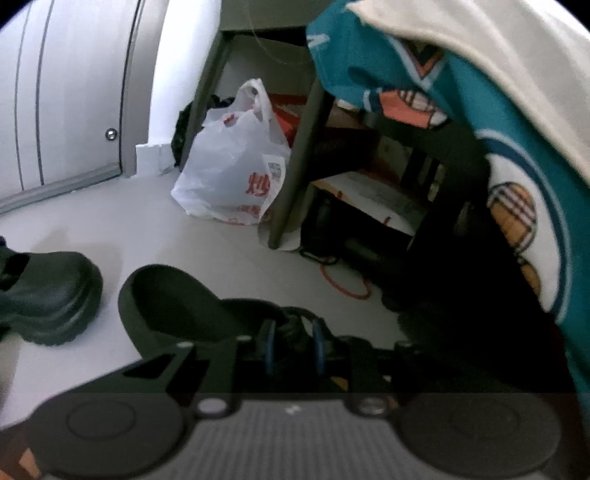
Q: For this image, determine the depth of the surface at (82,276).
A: approximately 22.5 centimeters
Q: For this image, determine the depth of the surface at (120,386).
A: approximately 6.2 centimeters
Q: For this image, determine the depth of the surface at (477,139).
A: approximately 14.1 centimeters
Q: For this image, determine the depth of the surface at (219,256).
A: approximately 41.6 centimeters
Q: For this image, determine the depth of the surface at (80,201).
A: approximately 44.0 centimeters
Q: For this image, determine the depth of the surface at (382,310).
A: approximately 40.3 centimeters
